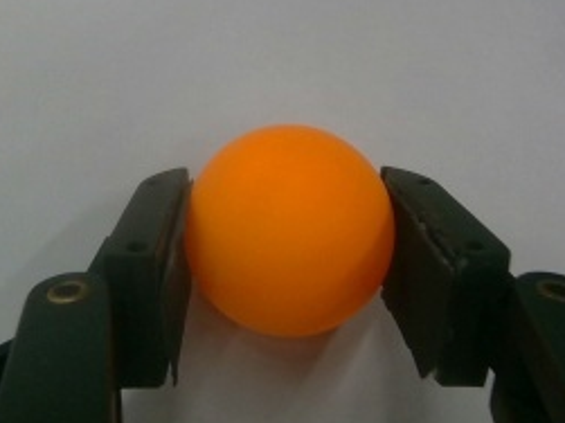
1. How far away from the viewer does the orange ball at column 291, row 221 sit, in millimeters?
66 millimeters
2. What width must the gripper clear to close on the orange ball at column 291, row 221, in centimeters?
3.1 centimeters
